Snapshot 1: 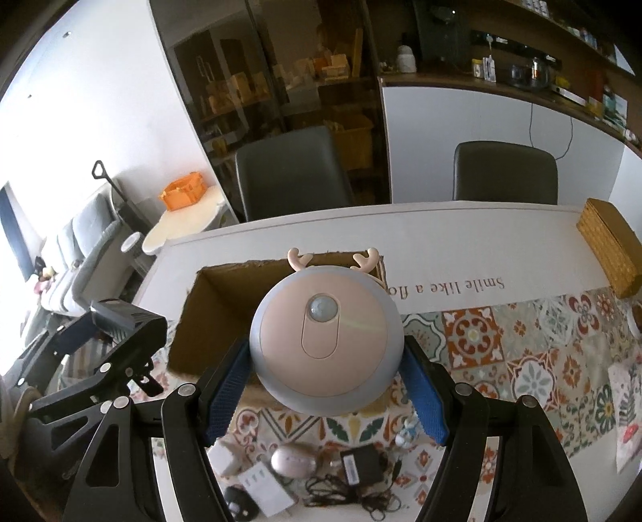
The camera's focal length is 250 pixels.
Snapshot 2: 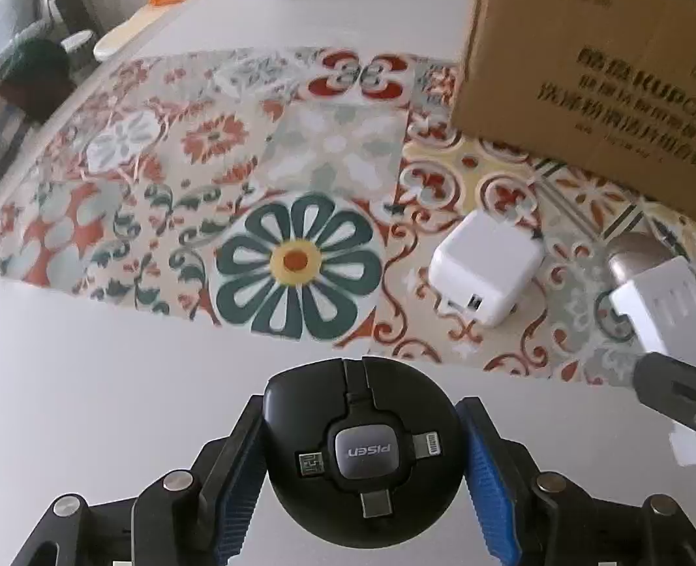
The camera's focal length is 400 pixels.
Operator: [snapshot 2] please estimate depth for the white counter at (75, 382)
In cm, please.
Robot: 17.9
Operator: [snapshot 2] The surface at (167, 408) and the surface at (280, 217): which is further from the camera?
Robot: surface at (280, 217)
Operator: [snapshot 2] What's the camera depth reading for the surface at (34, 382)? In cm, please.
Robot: 17.8
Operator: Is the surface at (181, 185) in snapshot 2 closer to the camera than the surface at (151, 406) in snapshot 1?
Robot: nope
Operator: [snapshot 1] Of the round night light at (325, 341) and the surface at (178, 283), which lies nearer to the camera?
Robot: round night light at (325, 341)
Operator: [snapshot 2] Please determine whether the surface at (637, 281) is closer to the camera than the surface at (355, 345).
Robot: yep
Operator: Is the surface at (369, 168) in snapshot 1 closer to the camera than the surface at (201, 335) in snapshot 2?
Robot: nope
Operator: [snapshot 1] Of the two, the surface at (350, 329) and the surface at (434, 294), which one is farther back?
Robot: surface at (434, 294)
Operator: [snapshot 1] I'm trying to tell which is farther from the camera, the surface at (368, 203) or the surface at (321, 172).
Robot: surface at (368, 203)
